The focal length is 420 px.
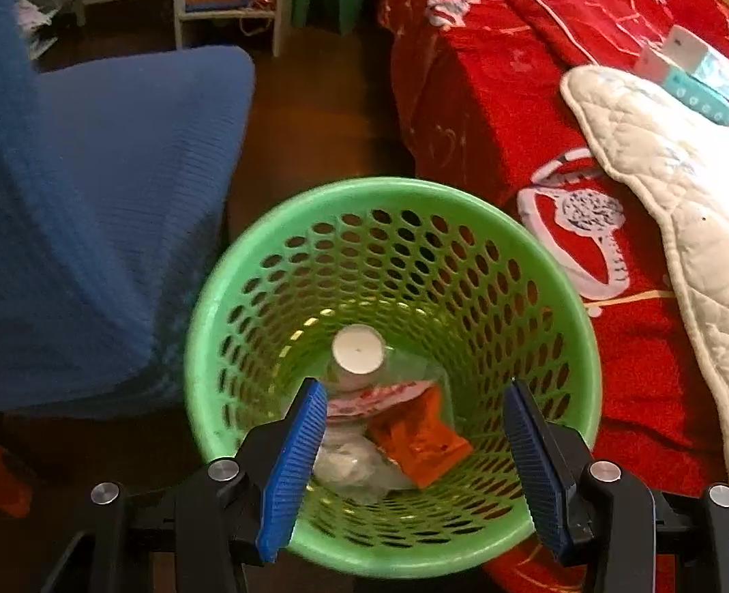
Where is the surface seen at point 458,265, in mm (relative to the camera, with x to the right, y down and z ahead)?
(81, -26, 356)

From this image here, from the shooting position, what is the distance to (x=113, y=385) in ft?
0.778

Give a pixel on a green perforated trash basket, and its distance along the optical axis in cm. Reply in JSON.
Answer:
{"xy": [249, 277], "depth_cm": 27.8}

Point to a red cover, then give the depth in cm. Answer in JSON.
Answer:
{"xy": [479, 115], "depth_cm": 44.6}

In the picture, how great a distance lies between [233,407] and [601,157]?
377 mm

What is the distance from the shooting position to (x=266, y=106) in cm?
107.6

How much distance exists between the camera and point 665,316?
0.822 feet

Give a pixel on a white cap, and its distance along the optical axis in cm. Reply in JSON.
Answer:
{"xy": [356, 351], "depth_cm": 41.6}

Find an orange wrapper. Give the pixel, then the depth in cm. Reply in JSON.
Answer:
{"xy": [421, 442], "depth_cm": 36.0}

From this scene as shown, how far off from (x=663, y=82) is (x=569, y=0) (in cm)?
27.6

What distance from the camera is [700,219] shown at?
0.241m

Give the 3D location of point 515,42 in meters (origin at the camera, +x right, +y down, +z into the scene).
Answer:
(0.212, -0.374, 0.508)

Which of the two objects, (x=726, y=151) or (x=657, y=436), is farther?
(x=726, y=151)

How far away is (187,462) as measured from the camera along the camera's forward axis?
1.956 ft

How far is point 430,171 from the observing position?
0.632m

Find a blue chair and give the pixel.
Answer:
[36,225]

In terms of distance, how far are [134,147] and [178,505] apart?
0.356m

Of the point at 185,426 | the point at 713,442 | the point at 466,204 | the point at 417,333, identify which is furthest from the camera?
the point at 185,426

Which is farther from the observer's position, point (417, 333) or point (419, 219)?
point (417, 333)

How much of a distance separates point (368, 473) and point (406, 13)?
2.960 feet

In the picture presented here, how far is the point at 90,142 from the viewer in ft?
1.058

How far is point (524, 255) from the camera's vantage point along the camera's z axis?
0.988 ft
